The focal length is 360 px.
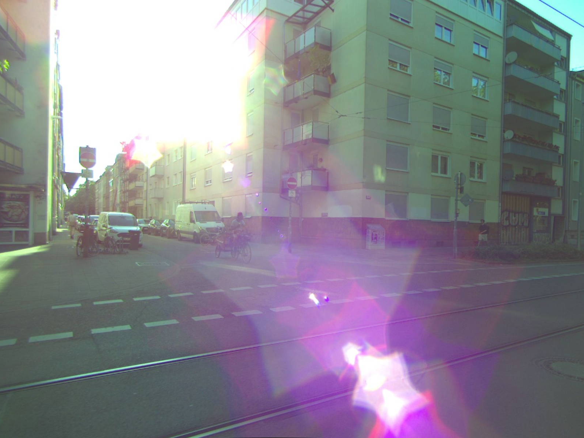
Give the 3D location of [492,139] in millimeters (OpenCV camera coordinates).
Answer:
(14485, -5505, 26782)

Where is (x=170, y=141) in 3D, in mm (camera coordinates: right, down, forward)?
(-14497, -8863, 42040)

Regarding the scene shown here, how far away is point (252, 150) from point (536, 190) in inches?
888

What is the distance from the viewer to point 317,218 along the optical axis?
22.9 meters

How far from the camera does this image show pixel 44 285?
772 centimetres

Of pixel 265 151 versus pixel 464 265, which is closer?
pixel 464 265

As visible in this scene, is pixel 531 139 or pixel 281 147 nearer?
pixel 281 147

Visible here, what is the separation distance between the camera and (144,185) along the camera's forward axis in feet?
182

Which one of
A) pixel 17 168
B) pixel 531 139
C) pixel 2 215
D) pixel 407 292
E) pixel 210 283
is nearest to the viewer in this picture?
pixel 407 292

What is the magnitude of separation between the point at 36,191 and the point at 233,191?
12.5 m

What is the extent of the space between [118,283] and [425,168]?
19.5 meters

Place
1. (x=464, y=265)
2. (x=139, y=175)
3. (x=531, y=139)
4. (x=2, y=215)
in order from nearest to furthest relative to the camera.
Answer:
(x=464, y=265) → (x=2, y=215) → (x=531, y=139) → (x=139, y=175)

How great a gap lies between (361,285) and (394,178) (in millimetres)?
13896

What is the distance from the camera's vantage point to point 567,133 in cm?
3273

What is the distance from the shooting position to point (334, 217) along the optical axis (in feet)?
70.6

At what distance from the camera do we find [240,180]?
84.6ft

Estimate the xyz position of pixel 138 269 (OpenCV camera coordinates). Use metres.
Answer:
(-4.63, 1.45, 10.60)

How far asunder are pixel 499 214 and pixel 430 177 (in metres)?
8.62

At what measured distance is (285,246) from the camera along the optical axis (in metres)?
19.3

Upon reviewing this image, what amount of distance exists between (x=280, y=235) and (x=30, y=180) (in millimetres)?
14398

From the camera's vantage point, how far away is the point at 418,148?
878 inches

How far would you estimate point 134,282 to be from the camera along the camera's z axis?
858 centimetres

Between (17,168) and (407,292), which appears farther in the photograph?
(17,168)
